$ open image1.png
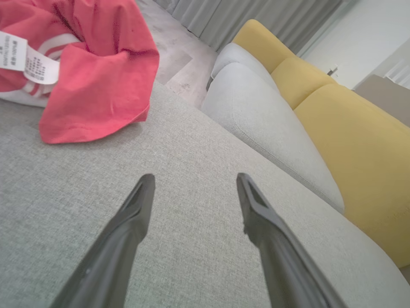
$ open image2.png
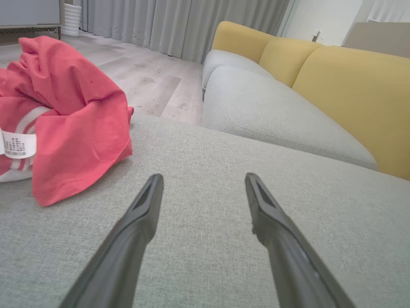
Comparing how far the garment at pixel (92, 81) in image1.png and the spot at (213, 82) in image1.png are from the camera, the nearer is the garment at pixel (92, 81) in image1.png.
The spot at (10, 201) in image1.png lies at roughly 0.12m from the camera.
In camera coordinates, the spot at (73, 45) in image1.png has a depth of 0.18m.
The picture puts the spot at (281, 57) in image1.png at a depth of 2.54m.
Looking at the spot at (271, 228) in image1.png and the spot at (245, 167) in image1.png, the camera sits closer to the spot at (271, 228) in image1.png.
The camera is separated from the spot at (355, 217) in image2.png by 0.27m.
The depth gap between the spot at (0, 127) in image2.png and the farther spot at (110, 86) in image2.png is 0.08m.
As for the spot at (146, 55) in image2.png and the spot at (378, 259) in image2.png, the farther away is the spot at (146, 55) in image2.png.
